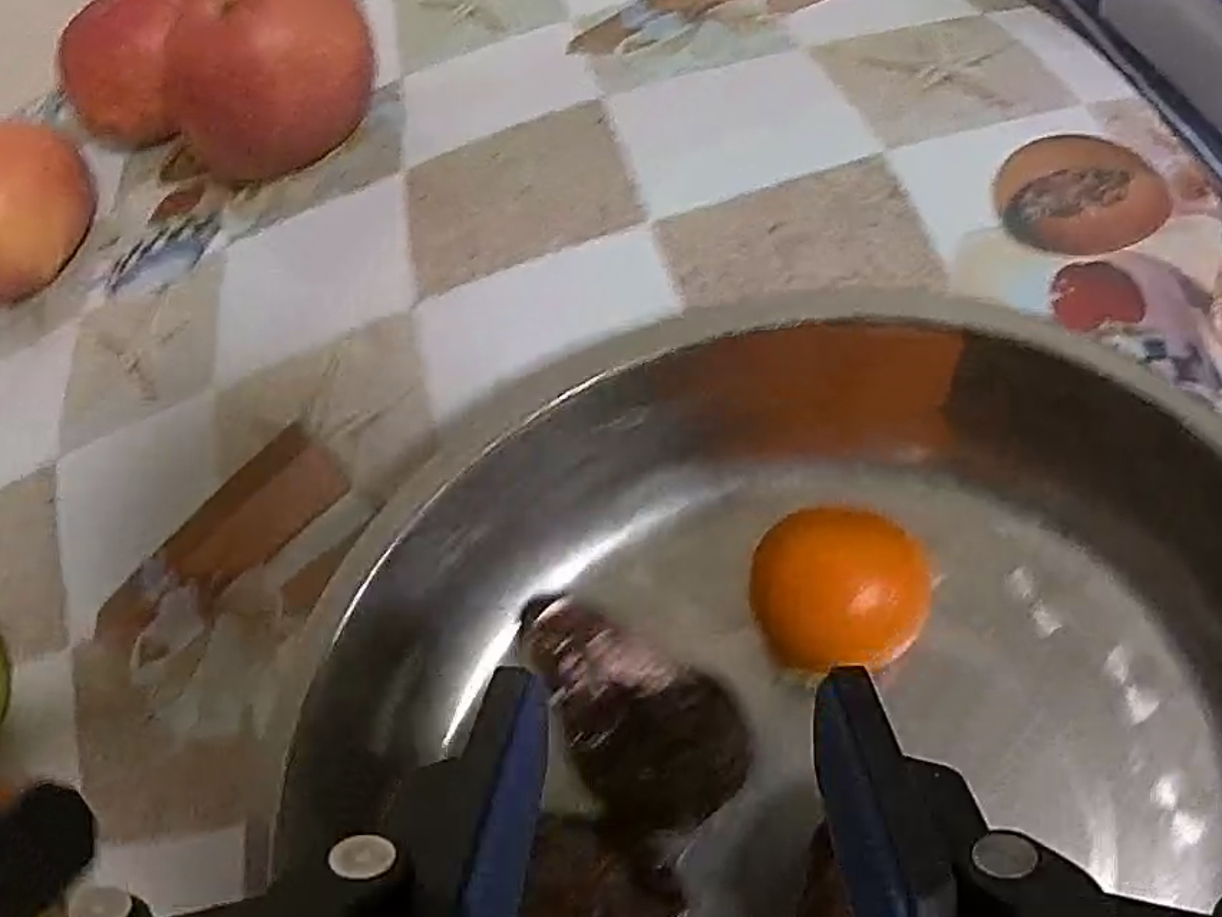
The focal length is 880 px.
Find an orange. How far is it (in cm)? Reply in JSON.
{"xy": [839, 584], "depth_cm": 15.8}
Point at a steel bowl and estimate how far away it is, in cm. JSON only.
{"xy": [1143, 662], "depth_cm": 16.9}
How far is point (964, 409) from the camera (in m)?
0.184
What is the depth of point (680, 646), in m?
0.188
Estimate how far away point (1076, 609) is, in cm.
17.7
